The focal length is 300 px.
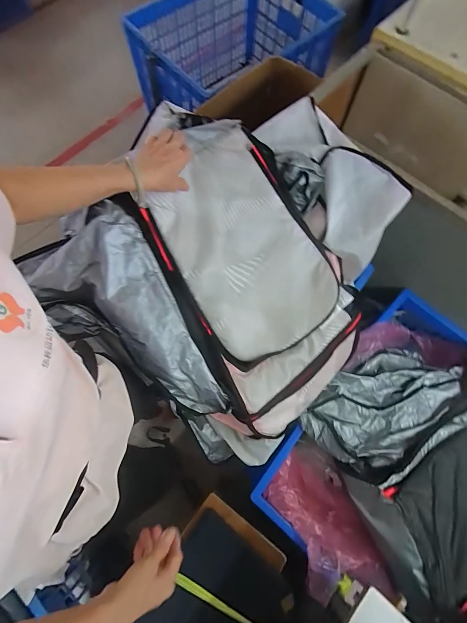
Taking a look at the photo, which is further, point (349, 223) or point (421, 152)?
point (421, 152)

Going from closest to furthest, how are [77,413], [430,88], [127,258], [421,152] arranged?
1. [77,413]
2. [127,258]
3. [430,88]
4. [421,152]

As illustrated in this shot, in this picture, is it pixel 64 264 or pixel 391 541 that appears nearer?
pixel 64 264

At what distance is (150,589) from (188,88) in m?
1.541

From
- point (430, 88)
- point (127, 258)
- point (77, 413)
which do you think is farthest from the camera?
point (430, 88)

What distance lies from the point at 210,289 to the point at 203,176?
0.757 feet

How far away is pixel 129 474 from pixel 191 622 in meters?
0.490

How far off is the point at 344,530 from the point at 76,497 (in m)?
0.760

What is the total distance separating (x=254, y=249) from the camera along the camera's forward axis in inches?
25.26

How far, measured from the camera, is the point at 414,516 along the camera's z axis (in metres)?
0.660

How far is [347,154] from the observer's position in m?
0.677

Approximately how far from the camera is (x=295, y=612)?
883mm

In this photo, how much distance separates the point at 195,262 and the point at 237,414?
1.078 feet

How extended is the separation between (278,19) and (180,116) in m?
1.251

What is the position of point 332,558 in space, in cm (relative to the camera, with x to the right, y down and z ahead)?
(24.6, 61.7, 73.5)

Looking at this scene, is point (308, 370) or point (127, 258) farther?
point (308, 370)

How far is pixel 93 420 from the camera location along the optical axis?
364 millimetres

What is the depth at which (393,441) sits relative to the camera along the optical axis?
0.780 metres

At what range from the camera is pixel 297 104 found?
71.6 cm

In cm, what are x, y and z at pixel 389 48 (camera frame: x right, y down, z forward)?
(45.8, -76.9, 87.3)

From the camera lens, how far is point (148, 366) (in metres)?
0.561

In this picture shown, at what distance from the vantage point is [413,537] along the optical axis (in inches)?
26.22

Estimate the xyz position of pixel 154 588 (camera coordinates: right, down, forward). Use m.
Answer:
(-0.100, 0.352, 0.375)
